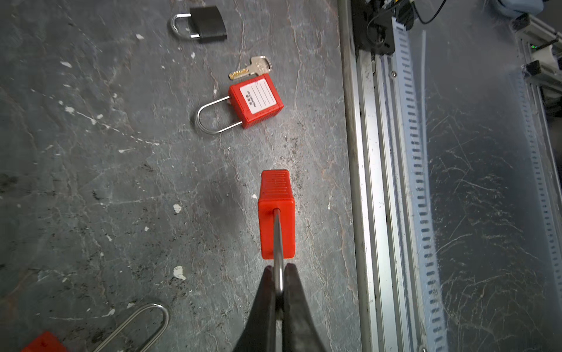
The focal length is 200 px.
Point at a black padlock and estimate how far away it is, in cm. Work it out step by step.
Position in the image: (209, 30)
Edge pixels: (171, 28), (223, 22)
Size in pixels = sqrt((223 - 171)**2 + (28 - 22)**2) = 52 px
Real size ~ 5.1 cm
Depth = focal length * real size / size in pixels = 200 * 5.1 / 52 = 19.6 cm
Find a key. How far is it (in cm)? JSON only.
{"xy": [260, 66], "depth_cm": 22.6}
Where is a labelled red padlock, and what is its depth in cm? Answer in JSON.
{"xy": [254, 97], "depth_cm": 19.8}
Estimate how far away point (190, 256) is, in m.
0.177
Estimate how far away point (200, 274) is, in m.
0.177
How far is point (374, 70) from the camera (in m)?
0.299
